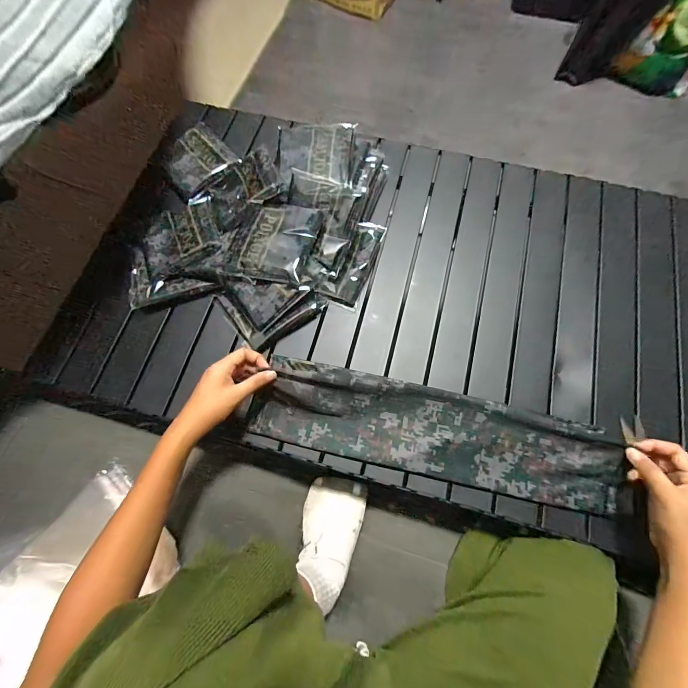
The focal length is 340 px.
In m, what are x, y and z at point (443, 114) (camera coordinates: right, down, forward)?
(0.340, -0.788, 1.151)

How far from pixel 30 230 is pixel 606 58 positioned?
6.123ft

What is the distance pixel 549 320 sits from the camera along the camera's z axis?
1.707 feet

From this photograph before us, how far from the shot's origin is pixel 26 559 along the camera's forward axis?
432mm

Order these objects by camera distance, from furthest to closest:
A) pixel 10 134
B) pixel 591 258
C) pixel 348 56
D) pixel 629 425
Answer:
pixel 348 56
pixel 591 258
pixel 629 425
pixel 10 134

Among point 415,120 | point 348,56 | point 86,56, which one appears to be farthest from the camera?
point 348,56

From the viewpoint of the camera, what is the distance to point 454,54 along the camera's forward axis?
1.296 meters

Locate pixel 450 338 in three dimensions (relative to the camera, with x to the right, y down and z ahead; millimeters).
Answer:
(162, -8, 512)

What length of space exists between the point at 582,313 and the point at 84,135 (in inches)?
31.39

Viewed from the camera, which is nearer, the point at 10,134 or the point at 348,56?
the point at 10,134

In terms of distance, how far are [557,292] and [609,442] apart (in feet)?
0.780

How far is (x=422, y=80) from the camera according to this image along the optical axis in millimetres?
1237

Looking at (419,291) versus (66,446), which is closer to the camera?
(419,291)

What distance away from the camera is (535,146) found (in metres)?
1.127

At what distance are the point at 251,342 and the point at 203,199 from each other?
282 millimetres

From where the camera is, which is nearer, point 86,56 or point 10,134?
point 10,134

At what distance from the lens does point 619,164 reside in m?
1.161

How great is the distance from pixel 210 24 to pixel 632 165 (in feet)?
6.274

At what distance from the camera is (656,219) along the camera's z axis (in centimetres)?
56.5

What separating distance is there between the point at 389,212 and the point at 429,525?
50.7cm

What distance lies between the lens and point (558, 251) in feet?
1.813

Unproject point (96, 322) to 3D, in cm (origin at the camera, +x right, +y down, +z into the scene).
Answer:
(-45.1, -3.8, 61.2)

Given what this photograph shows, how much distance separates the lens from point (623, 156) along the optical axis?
45.64 inches
